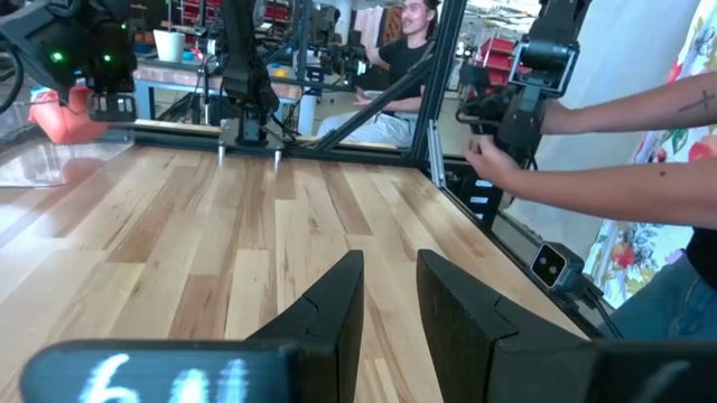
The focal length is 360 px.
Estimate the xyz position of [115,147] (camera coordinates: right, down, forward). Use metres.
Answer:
(-0.422, -0.099, 0.620)

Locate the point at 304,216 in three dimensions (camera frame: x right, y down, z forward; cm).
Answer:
(-8.1, 1.7, 52.4)

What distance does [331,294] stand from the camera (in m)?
0.075

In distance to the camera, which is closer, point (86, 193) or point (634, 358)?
point (634, 358)

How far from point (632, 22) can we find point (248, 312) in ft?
8.126

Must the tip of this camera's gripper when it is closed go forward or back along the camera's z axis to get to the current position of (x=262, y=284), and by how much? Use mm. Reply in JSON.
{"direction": "forward", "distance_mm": 264}

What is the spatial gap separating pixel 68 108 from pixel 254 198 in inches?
10.12

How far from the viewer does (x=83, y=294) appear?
0.319 m

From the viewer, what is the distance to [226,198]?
53.7 cm

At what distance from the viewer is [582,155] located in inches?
92.95

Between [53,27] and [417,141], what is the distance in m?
0.625

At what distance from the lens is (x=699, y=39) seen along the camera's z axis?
5.364ft

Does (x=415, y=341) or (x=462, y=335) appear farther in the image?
(x=415, y=341)

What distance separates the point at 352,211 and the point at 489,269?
218 millimetres

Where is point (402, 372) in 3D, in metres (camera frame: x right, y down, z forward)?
(0.035, 0.139, 0.300)

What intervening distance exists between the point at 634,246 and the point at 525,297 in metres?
2.080

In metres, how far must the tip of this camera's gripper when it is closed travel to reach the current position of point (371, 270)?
0.324

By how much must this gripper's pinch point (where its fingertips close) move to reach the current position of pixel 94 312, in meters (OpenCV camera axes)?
(-0.236, 0.073, 0.195)

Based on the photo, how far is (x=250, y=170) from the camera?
65.5 centimetres

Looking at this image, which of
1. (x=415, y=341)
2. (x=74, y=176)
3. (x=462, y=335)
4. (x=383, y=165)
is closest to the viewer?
(x=462, y=335)

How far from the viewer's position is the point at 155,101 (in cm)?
161.8

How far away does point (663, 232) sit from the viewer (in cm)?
184.2

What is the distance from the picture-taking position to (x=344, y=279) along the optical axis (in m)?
0.083

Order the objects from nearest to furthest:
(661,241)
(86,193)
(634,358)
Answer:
1. (634,358)
2. (86,193)
3. (661,241)

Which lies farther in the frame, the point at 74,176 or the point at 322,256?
the point at 74,176

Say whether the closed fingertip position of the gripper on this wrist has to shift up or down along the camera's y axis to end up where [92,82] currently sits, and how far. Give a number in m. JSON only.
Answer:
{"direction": "up", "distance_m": 0.175}

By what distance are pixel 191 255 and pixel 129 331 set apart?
115mm
